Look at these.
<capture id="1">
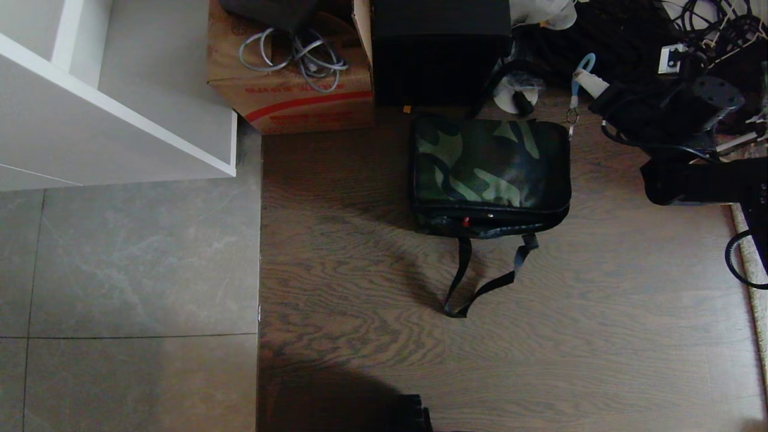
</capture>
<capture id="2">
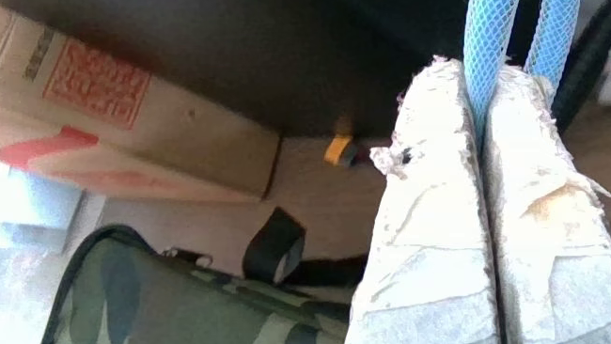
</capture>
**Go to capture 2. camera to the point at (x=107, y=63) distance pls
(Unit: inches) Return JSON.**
{"answer_in": 18.3}

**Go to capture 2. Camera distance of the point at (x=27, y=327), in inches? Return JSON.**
{"answer_in": 32.0}

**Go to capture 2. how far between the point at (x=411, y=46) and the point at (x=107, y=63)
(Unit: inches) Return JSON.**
{"answer_in": 10.3}

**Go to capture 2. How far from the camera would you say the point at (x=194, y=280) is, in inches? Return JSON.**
{"answer_in": 11.8}

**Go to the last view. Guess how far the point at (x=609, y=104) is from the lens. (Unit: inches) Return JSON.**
{"answer_in": 13.6}

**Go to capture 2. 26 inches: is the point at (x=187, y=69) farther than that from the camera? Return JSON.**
{"answer": false}

